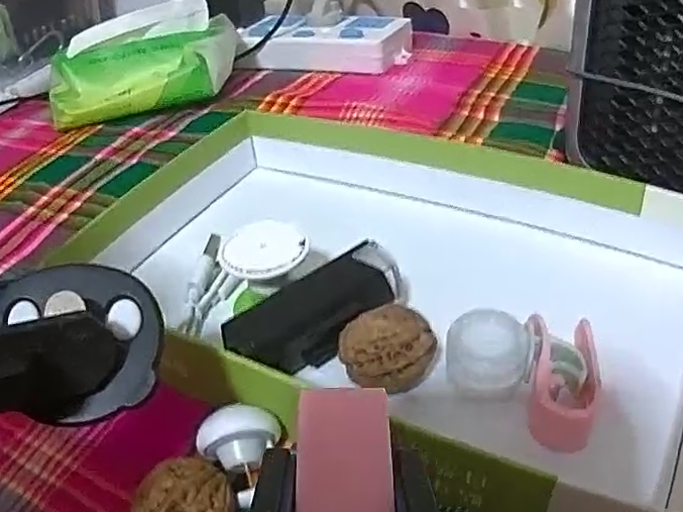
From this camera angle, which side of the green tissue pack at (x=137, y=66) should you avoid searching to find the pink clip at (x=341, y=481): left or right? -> Left.
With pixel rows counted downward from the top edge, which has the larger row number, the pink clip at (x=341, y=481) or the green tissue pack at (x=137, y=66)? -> The pink clip.
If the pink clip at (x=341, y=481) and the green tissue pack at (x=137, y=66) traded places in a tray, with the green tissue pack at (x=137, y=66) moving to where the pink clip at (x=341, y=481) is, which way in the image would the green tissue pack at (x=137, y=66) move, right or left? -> Right.
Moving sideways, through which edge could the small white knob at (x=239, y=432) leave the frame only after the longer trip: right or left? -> Right.
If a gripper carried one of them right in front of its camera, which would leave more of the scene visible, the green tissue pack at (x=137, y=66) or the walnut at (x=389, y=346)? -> The walnut.
